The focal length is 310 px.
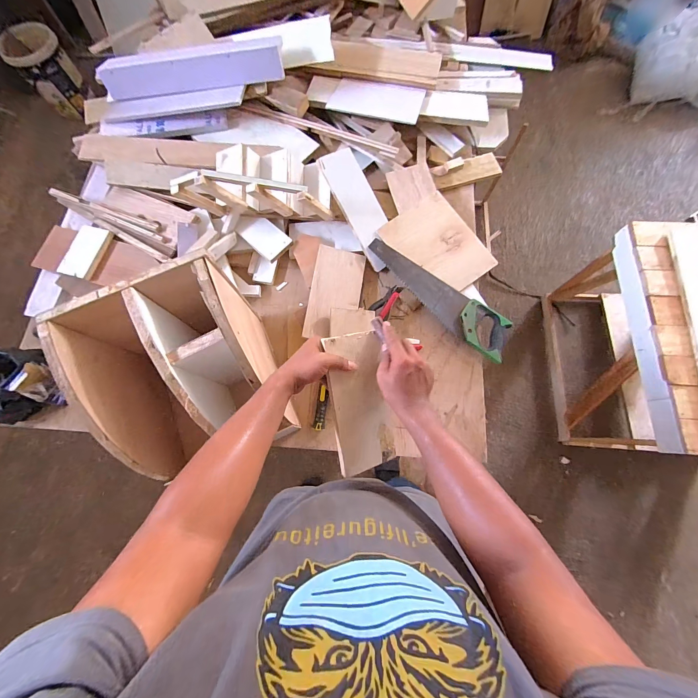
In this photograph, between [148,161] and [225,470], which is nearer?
[225,470]

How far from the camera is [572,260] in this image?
1.748m

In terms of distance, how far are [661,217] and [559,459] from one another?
1.519 m

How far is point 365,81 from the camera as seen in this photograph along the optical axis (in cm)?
97.6

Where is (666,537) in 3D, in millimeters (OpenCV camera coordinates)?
(1284, 764, 1267)

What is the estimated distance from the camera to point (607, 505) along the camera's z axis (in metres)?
1.314

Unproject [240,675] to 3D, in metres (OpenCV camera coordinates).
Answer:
(-0.069, 0.208, 0.199)

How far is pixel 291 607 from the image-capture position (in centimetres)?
26.5

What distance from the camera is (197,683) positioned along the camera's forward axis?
19.0 centimetres

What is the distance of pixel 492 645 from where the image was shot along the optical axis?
9.23 inches

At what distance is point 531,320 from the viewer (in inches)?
64.11

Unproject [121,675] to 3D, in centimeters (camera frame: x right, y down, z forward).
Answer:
(-14.5, 20.8, 19.9)

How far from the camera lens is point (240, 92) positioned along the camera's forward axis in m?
0.873

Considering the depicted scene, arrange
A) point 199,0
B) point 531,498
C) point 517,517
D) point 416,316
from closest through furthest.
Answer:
point 517,517
point 416,316
point 199,0
point 531,498

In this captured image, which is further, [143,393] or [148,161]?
[148,161]

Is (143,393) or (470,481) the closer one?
(470,481)

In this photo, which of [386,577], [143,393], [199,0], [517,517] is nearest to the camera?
[386,577]

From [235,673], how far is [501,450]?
5.040 ft

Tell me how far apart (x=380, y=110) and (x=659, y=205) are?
1.862 meters

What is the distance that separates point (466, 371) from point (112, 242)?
1.003 meters

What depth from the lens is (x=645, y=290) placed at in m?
1.013

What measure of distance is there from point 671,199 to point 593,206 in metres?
0.423

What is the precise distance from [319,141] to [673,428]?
4.346 feet
